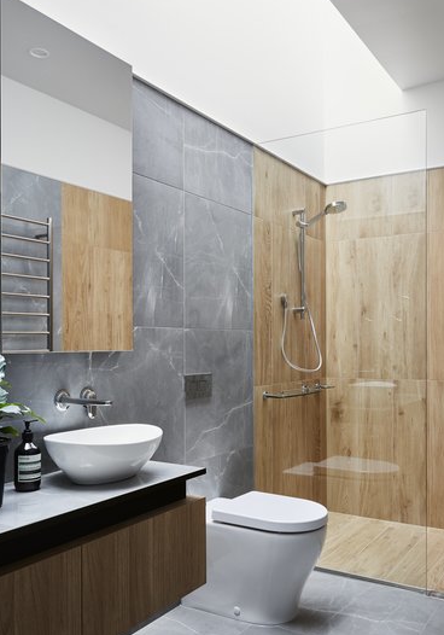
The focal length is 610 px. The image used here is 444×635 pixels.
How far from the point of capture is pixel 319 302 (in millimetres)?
3082

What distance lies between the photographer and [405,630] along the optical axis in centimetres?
247

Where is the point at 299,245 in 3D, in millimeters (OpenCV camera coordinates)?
(400, -368, 3116)

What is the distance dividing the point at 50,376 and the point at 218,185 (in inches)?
55.5

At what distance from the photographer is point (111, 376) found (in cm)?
240

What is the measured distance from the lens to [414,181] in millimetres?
2899

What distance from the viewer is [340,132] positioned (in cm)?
306

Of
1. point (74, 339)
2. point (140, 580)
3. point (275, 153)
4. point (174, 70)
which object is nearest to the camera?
point (140, 580)

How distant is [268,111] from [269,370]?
4.82ft

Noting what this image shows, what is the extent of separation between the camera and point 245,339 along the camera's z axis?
3218 millimetres

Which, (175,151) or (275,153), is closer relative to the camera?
(175,151)

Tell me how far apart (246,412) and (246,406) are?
32 mm

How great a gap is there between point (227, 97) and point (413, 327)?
58.6 inches

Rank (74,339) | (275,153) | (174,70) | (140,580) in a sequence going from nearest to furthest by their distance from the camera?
(140,580)
(74,339)
(174,70)
(275,153)

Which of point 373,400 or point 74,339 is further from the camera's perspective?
point 373,400

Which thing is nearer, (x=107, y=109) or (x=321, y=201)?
(x=107, y=109)

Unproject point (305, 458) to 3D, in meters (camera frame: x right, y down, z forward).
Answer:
(0.43, 0.73, 3.12)

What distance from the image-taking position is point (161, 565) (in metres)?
1.92

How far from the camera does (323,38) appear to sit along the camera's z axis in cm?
411

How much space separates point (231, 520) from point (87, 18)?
6.80ft

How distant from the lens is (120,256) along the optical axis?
2.39 m

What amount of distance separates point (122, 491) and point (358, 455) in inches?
60.9

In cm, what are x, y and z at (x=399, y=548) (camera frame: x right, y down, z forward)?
(86, 112, 291)
